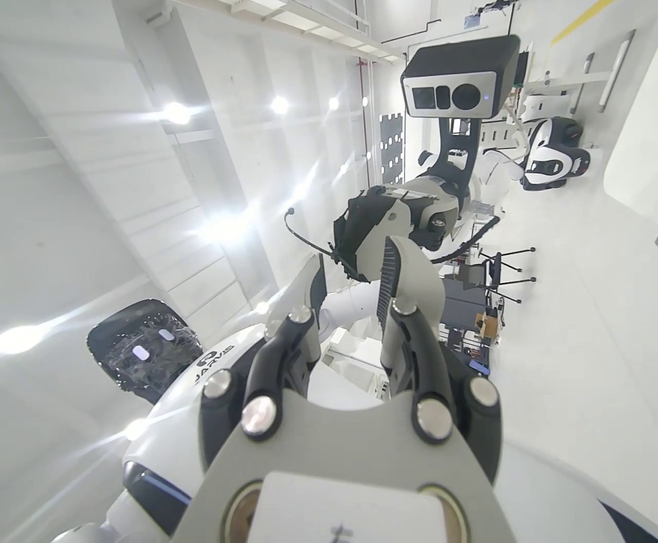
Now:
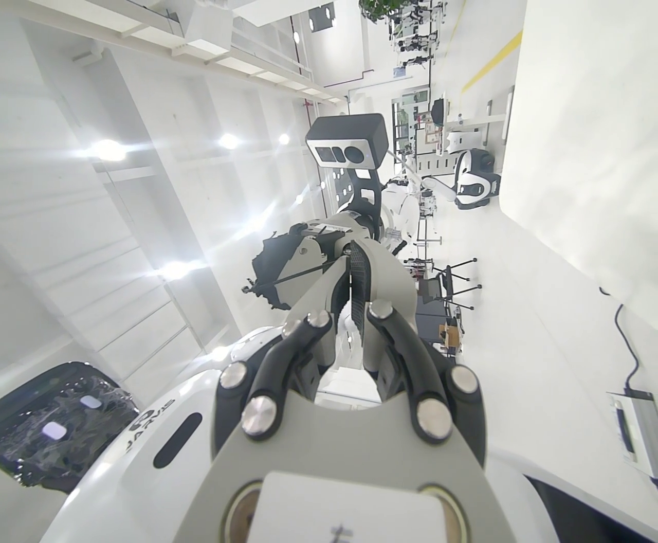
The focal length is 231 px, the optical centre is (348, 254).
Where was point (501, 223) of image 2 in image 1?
[577, 210]
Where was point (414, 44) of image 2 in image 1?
out of view
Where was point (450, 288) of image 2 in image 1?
[497, 277]
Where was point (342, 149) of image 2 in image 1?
[451, 89]
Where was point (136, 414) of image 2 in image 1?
[201, 352]
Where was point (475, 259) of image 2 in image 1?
[533, 249]
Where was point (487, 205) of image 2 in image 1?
[561, 188]
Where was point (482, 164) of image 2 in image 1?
[566, 136]
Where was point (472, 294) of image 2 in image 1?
[522, 286]
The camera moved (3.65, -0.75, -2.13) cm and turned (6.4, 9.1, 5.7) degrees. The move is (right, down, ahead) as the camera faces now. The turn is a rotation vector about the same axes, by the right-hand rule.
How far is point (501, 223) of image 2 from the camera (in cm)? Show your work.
In image 1: (577, 210)
Lens distortion: small
With the camera's turn undone = (577, 210) rotated by (-6.4, -9.1, -5.7) degrees = (507, 222)
Shift in x = 507 - 501 = 6 px, too small to triangulate
Estimated depth ~ 234.7 cm
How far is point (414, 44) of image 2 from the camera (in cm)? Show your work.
In image 1: out of view, so can't triangulate
Estimated depth ~ 519.0 cm
